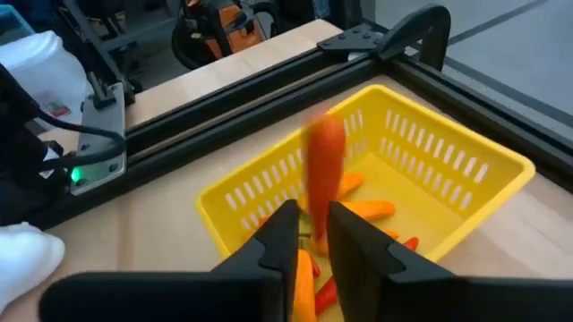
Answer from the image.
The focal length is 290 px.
For alignment with the yellow basket near (466, 152), the direction of travel is right.
The forward offset of the yellow basket near (466, 152) from the gripper's fingertips along the tool axis is 0.067 meters.
